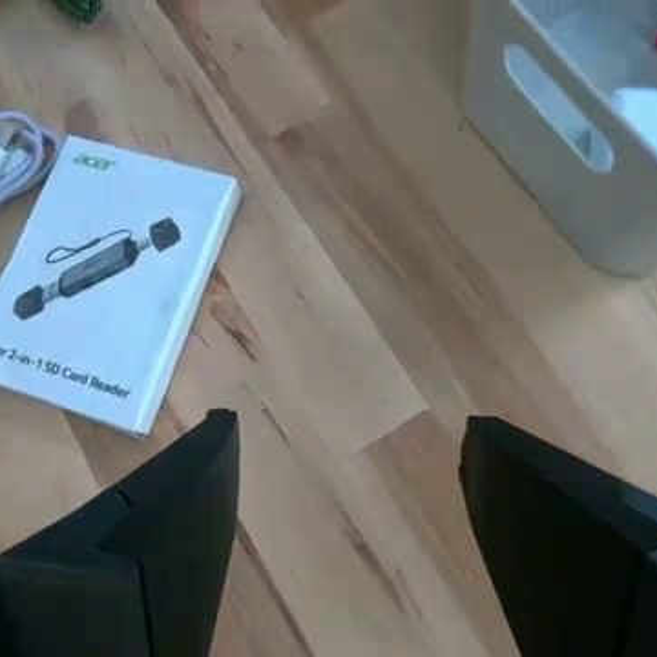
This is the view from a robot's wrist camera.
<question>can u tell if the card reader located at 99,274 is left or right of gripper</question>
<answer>left</answer>
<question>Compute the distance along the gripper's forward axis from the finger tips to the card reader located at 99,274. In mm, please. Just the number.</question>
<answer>147</answer>
